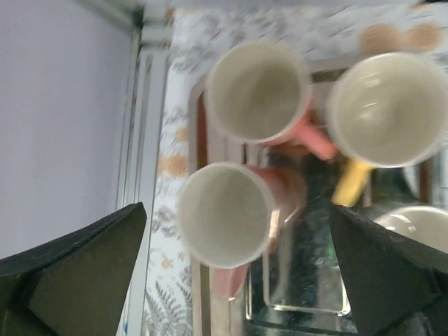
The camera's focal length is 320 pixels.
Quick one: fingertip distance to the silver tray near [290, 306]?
24.1 cm
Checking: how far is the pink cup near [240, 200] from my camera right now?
28.7 cm
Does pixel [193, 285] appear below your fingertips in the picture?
yes
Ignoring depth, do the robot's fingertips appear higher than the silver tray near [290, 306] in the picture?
yes
